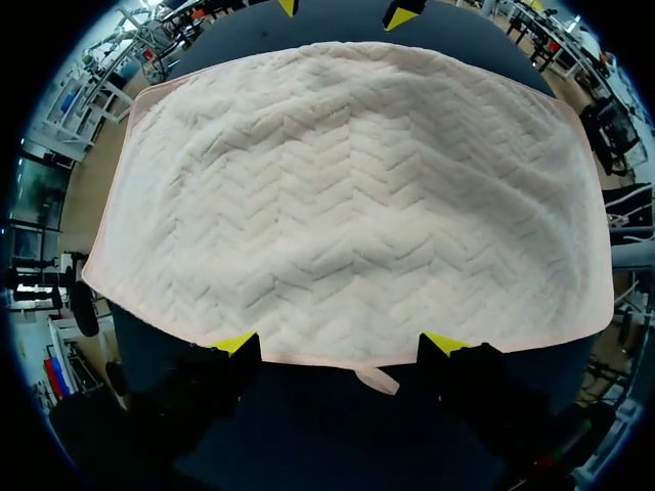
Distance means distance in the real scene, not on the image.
<question>How far from the spot at [465, 171] is the spot at [256, 407]?</question>
<answer>Roughly 0.251 m</answer>
<question>How far into the scene is the spot at [465, 171], counting from the camera?</question>
<answer>Roughly 0.137 m</answer>
<question>How far does the spot at [242, 301] lie from the point of view of this shot?</question>
<answer>Roughly 0.144 m</answer>
<question>In this photo, does the spot at [439, 299] lie less than 0.2 m from the point the shot was taken from?</question>
<answer>Yes</answer>
